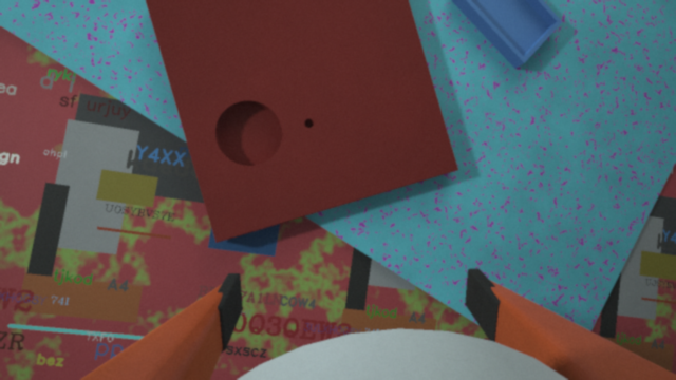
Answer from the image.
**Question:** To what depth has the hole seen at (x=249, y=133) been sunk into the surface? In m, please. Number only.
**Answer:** 0.010

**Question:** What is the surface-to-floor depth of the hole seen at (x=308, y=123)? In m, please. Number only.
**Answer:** 0.005

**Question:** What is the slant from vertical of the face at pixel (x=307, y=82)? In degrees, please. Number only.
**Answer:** 90

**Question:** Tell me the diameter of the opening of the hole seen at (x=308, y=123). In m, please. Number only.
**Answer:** 0.006

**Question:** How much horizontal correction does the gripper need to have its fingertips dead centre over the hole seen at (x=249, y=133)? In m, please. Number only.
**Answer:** 0.100

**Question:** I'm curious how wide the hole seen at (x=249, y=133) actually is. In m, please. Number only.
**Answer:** 0.045

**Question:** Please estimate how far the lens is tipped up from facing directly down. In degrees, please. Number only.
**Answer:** 9

